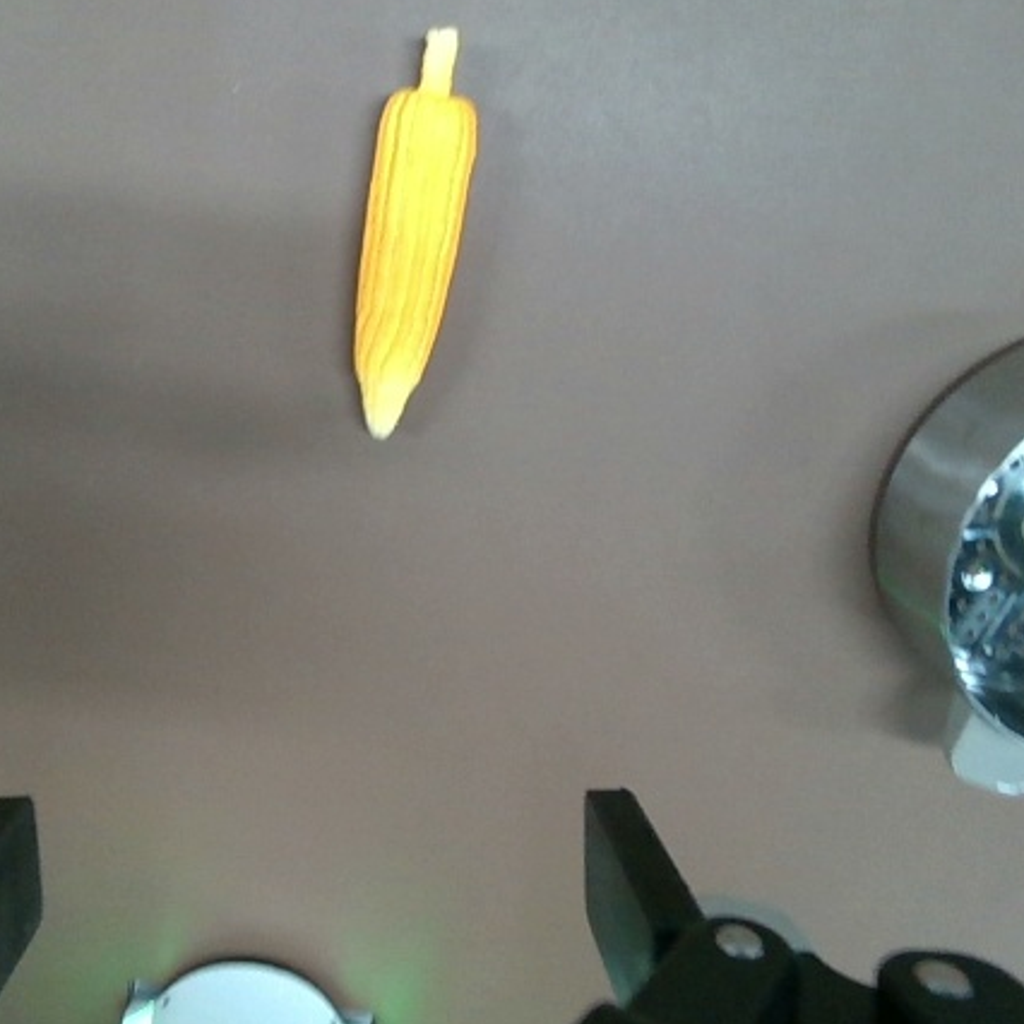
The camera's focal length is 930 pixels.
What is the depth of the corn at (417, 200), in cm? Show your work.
Real size ≈ 21.1 cm
Endpoints: (380, 438), (444, 30)
Size in the image = sqrt((444 - 380)^2 + (438 - 30)^2) = 413 px
Distance = focal length * real size / size in the image = 930 * 21.1 / 413 = 47.5 cm
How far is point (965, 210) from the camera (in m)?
0.485
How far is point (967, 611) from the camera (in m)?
0.558
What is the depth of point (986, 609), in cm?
55.7
